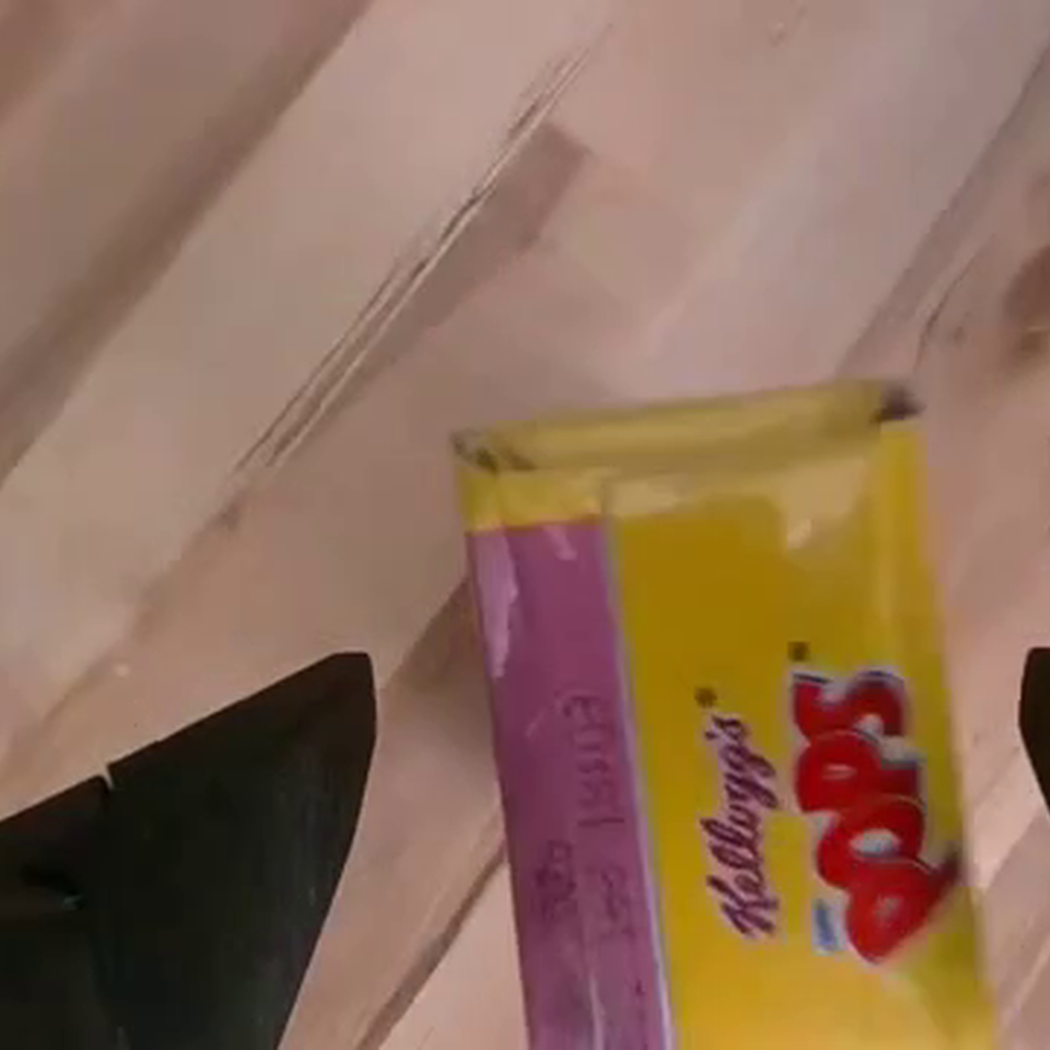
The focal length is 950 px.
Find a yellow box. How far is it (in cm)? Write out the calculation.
Position in the image: (762, 727)
Edge pixels: (500, 765), (949, 709)
Size in pixels = sqrt((949 - 500)**2 + (765 - 709)**2) = 452 px
Real size ~ 3.9 cm
Depth = focal length * real size / size in pixels = 950 * 3.9 / 452 = 8.2 cm
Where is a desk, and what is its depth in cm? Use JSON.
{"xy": [51, 322], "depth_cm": 19.5}
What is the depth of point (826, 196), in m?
0.208
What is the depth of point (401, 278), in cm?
20.1
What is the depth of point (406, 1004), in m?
0.199
